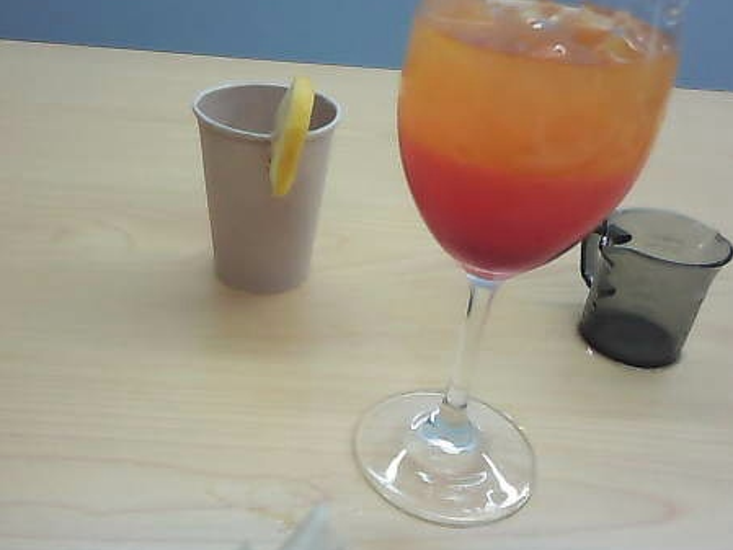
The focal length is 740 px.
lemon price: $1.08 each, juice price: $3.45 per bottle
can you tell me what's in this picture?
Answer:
a stemmed glass with a layered orange and red drink stands on a light wooden table, with a plain cup that has a lemon slice on its rim and a small dark see-through measuring cup nearby.
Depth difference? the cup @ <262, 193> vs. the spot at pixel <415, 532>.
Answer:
83mm
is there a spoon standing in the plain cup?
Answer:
no, there isn't
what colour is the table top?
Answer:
light wood, pale beige
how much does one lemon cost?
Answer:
one lemon costs $1.08.
